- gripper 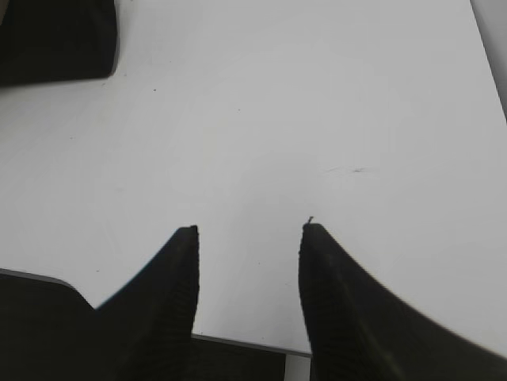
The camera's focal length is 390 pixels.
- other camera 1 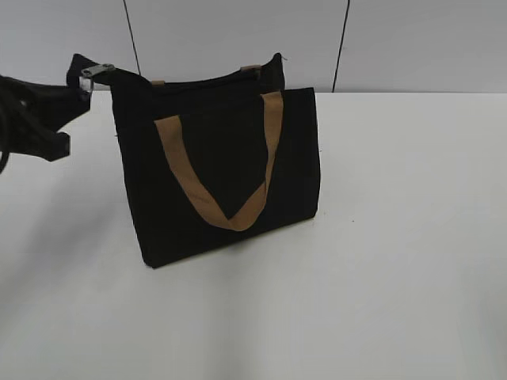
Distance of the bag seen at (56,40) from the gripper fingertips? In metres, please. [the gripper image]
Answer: 0.338 m
